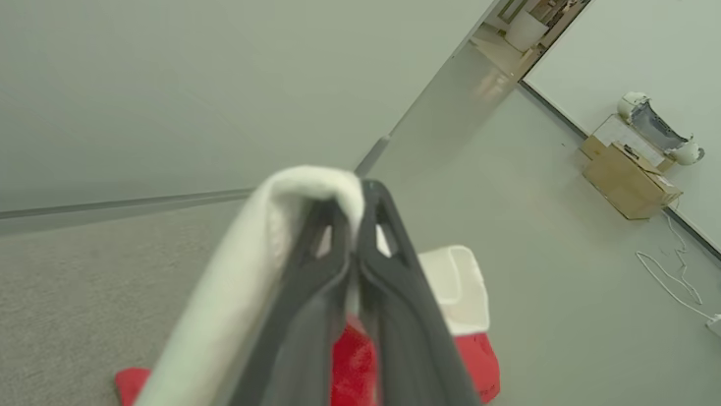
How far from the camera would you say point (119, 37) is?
58.5 cm

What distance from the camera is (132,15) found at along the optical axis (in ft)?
1.879

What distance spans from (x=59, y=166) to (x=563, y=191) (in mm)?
2691

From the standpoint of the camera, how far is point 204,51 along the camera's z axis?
688 millimetres

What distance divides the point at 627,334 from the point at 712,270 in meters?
1.714

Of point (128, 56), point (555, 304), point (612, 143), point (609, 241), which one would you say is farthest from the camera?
point (612, 143)

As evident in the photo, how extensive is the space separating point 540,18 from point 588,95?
1.142m

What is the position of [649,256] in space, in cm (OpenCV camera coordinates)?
(166.0, 30.1, 283.7)

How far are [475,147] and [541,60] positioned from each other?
1771 mm

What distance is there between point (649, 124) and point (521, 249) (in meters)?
1.987

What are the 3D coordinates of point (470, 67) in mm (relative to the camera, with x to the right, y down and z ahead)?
(844, -1048, 3682)

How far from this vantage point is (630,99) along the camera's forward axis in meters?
3.393

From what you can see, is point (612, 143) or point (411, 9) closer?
point (411, 9)

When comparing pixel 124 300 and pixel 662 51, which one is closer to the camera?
pixel 124 300

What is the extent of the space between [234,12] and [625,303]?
2.205 m

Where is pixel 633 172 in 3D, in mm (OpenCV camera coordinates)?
(1680, -191, 3016)

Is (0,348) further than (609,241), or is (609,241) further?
(609,241)

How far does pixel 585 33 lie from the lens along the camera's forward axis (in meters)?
3.667

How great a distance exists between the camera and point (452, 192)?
2035mm

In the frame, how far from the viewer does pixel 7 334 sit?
12.84 inches

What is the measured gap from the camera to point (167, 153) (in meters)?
0.813

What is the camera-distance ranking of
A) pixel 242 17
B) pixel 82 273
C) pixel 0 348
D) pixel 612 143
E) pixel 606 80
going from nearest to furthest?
pixel 0 348, pixel 82 273, pixel 242 17, pixel 612 143, pixel 606 80

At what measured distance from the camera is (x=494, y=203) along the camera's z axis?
86.78 inches
